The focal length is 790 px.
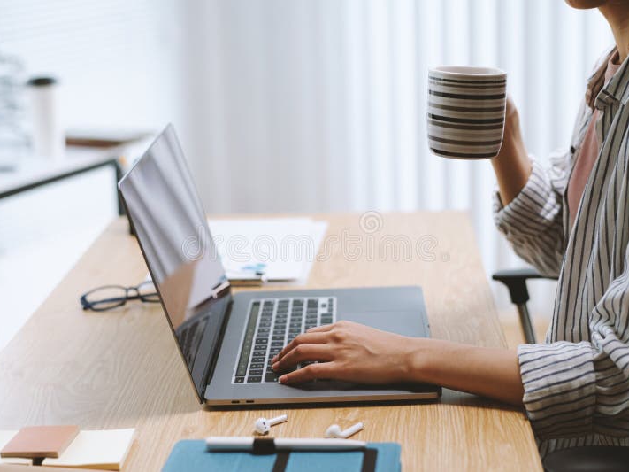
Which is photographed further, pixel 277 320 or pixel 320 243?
pixel 320 243

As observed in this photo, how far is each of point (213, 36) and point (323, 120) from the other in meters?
0.43

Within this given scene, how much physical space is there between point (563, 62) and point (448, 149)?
150 cm

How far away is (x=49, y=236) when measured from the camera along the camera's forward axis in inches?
109

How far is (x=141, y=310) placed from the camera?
1.19 m

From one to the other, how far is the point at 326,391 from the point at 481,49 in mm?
1726

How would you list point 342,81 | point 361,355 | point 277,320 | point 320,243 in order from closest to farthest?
1. point 361,355
2. point 277,320
3. point 320,243
4. point 342,81

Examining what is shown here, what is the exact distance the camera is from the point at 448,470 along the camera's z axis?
0.74 metres

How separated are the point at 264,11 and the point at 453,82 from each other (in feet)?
5.15

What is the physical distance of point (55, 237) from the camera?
2765 mm

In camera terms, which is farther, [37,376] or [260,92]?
[260,92]

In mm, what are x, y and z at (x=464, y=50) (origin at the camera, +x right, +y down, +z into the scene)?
(452, -559, 2370)

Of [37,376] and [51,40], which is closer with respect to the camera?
[37,376]

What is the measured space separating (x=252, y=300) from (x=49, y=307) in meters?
0.32

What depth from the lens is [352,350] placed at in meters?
0.90

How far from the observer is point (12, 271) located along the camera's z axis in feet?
8.85

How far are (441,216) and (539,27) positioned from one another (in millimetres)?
1010

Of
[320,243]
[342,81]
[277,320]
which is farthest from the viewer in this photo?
[342,81]

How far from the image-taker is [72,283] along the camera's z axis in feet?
4.30

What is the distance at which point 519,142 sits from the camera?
4.31 feet

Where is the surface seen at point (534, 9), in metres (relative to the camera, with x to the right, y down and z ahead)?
(0.64, -0.66, 2.30)

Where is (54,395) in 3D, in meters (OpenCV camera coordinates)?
(-0.31, 0.19, 0.94)

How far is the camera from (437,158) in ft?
7.94
